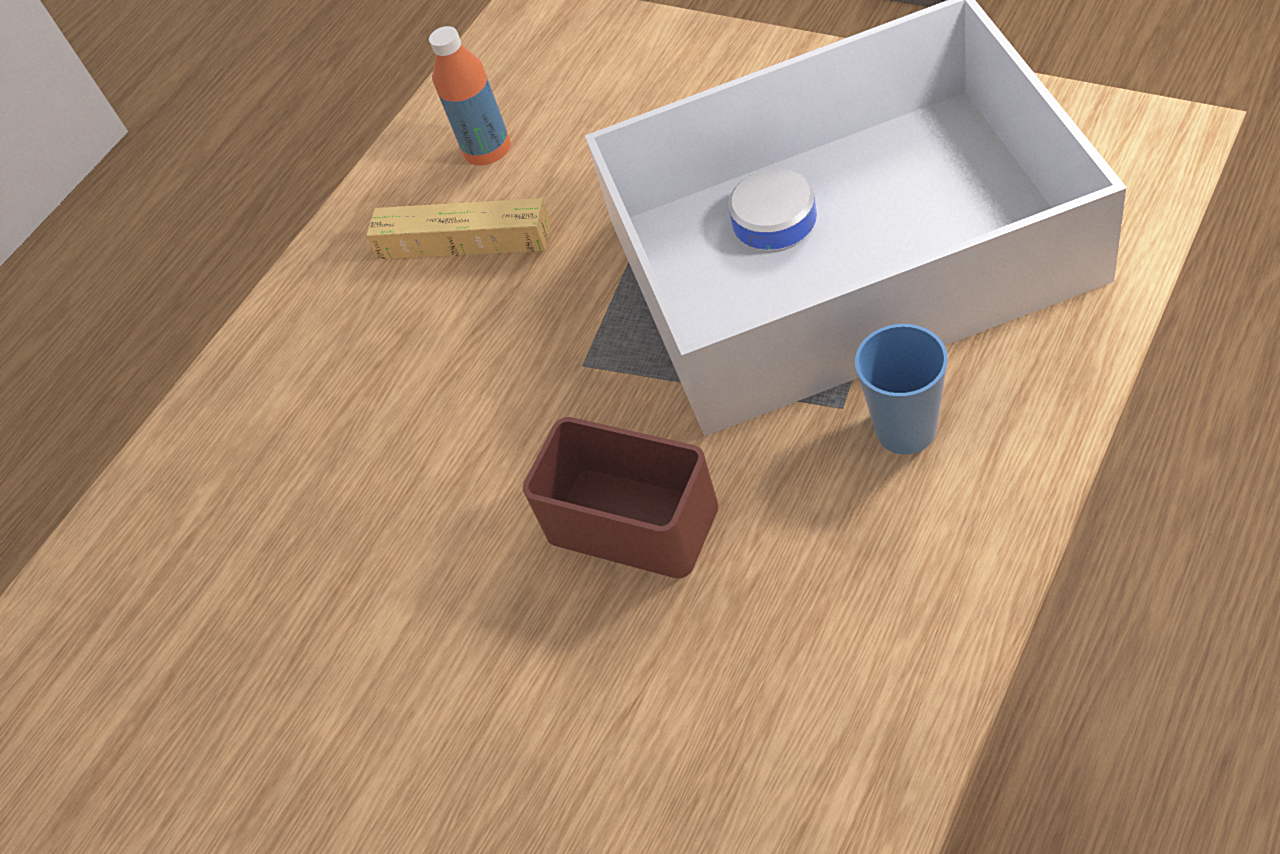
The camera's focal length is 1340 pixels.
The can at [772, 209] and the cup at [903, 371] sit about 0.8 ft from each other.
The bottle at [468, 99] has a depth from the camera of 4.6 ft.
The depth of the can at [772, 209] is 4.3 ft.
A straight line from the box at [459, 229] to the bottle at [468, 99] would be 0.5 ft long.
